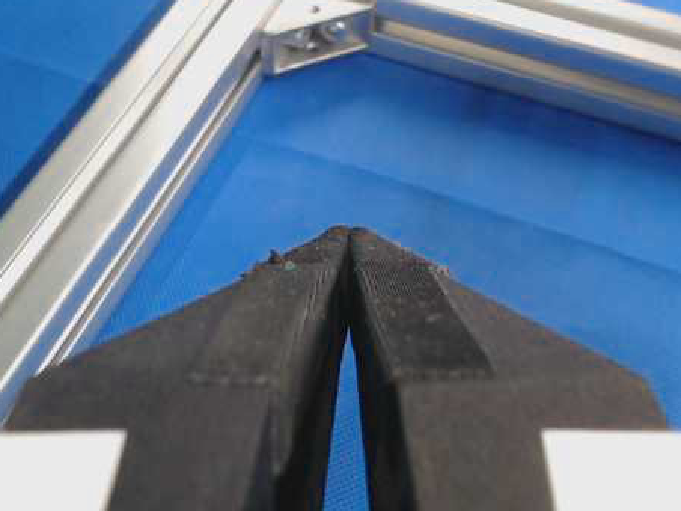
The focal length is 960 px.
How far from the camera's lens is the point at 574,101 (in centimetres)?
30.7

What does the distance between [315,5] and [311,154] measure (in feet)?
0.17

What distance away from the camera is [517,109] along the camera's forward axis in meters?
0.31

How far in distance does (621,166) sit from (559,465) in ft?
0.82

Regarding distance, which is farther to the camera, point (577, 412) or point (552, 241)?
point (552, 241)

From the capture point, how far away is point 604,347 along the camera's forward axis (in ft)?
0.85

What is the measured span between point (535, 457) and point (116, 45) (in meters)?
0.29

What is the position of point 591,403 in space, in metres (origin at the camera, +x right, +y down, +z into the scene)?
(0.018, 0.011, 0.070)

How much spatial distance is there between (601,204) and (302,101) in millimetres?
100

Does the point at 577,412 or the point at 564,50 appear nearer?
the point at 577,412

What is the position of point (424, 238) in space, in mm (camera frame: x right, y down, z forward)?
(24, -5, 279)

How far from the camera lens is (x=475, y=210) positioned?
286 millimetres

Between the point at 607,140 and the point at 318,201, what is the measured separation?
0.318 ft

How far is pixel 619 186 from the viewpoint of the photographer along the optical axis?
295mm

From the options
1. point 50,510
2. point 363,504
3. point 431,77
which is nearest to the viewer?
point 50,510

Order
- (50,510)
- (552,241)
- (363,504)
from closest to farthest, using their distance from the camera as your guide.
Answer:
(50,510) → (363,504) → (552,241)

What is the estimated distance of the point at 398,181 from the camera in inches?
11.48

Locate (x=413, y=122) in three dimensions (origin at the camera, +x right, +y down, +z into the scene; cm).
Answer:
(2.4, -4.3, 30.7)

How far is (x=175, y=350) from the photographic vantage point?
8.2cm

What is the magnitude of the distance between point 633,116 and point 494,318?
23.1cm

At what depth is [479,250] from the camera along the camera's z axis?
277 mm

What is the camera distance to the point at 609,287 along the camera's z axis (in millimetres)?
271

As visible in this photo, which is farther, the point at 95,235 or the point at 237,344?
the point at 95,235
